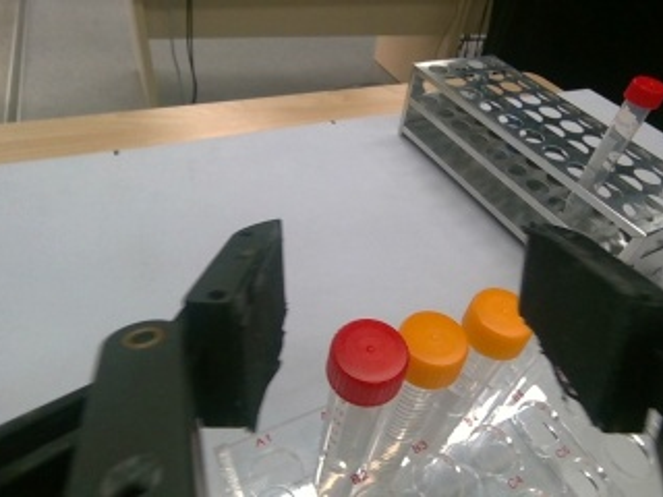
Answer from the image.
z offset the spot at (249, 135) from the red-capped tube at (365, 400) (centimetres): 30.6
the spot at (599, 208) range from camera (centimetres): 27.6
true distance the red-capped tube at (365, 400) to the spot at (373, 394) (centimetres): 0.3
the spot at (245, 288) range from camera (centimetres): 7.5
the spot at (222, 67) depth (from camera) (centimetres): 216.5
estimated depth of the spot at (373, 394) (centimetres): 11.2
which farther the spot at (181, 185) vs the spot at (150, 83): spot at (150, 83)
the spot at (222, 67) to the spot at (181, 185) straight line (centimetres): 202.1
